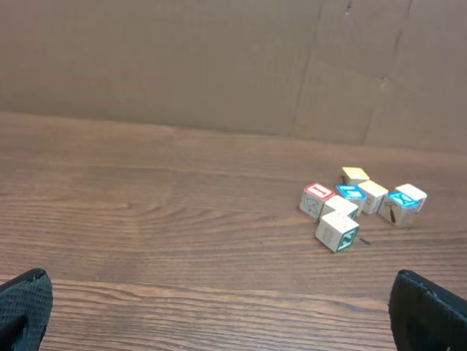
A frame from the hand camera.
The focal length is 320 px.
**Question:** How broad is the pale whitish block located at [338, 227]? Reply in plain English.
**Answer:** Approximately 40 millimetres.

**Question:** In terms of depth, which comes first from the camera: the pale whitish block located at [338, 227] or the pale cube located at [318, 193]? Reply in plain English.
**Answer:** Going with the pale whitish block.

